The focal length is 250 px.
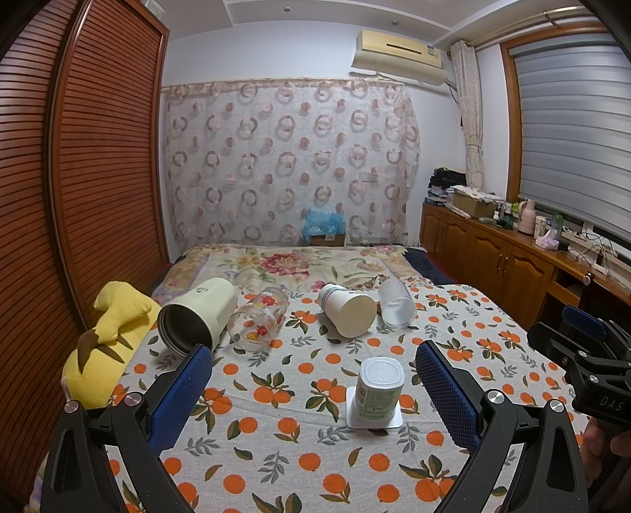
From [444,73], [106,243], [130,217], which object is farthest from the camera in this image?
[444,73]

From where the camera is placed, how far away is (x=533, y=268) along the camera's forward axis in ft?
3.38

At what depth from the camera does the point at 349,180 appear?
2.18m

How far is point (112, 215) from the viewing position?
762mm

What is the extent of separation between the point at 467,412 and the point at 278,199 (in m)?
2.22

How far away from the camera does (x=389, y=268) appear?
134.4 centimetres

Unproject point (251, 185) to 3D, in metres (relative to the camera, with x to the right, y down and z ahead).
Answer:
(-0.549, -0.623, 2.102)

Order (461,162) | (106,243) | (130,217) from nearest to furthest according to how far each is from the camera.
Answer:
(106,243) → (130,217) → (461,162)

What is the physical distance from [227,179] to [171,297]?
1.47 metres

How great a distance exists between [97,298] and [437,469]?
784mm

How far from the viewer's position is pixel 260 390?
0.886 ft

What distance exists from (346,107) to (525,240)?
5.761ft

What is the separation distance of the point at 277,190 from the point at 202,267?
3.849 feet

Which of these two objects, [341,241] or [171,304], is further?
[341,241]

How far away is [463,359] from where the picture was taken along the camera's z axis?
1.022ft

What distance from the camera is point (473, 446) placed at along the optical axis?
49 mm

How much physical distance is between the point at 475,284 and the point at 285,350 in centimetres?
169.3

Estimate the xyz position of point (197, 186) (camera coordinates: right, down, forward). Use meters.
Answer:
(-1.044, -0.639, 2.030)

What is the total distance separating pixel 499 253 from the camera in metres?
1.32

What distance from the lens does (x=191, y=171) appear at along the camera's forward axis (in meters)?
1.98

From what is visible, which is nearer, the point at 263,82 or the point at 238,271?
the point at 238,271

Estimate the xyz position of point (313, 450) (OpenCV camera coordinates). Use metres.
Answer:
(-0.002, 0.189, 0.197)
